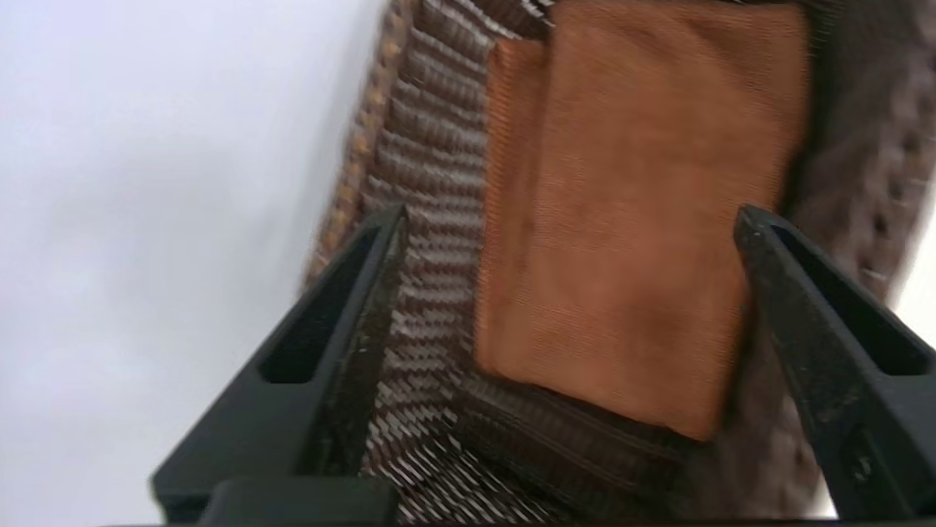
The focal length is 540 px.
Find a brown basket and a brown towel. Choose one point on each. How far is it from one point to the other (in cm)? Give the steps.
Brown basket: at (496, 454), depth ≈ 28.4 cm
Brown towel: at (648, 112), depth ≈ 23.1 cm
Gap across the image ≈ 18.3 cm
Depth gap = 28.4 − 23.1 = 5.3 cm
Total distance = √(gap across the image² + depth gap²) = √(18.3² + 5.3²) = 19.1 cm
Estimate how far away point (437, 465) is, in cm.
28.1
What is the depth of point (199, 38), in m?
0.332
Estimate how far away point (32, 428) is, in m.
0.325
